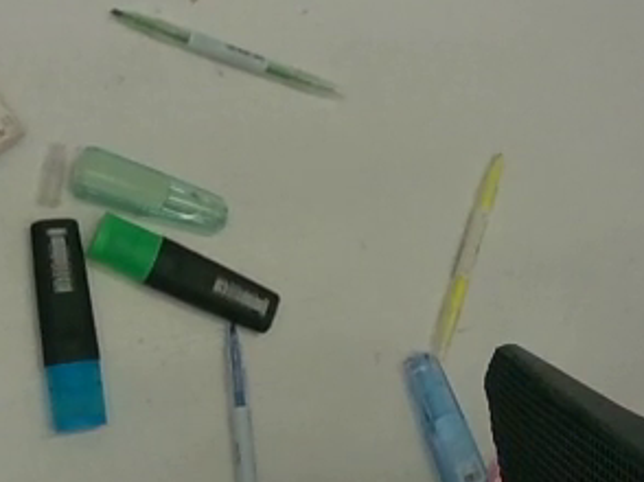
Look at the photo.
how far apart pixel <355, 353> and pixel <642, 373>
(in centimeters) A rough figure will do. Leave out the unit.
21

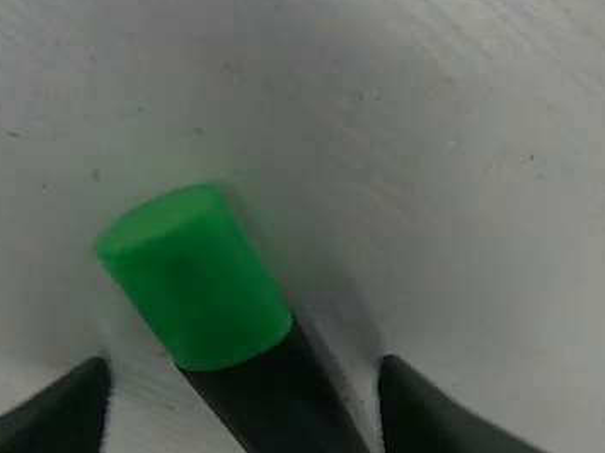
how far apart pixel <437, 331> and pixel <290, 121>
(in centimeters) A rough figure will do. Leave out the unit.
6

